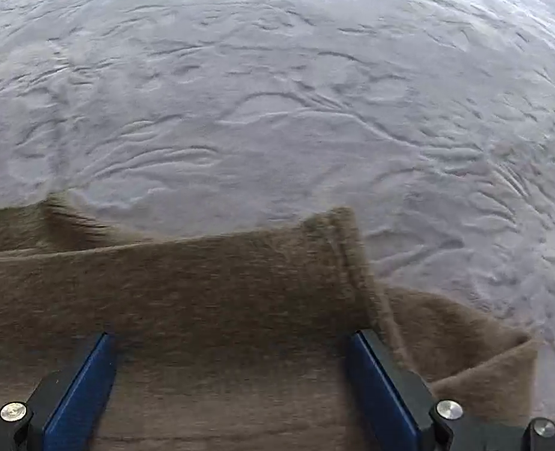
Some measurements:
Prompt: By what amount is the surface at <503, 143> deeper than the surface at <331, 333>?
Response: approximately 2.1 in

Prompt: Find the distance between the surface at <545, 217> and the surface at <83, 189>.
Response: approximately 8.5 in

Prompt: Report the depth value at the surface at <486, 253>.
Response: approximately 5.4 in

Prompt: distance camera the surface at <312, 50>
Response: approximately 7.8 in

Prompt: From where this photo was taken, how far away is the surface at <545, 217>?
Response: approximately 5.7 in

